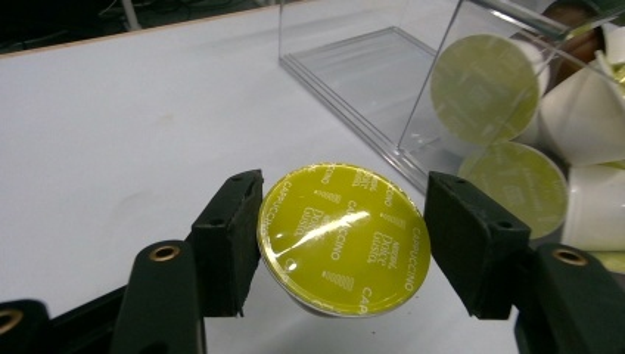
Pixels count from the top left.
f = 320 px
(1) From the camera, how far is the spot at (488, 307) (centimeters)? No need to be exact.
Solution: Depth: 7 centimeters.
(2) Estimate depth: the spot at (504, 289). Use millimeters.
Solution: Close to 70 millimeters.
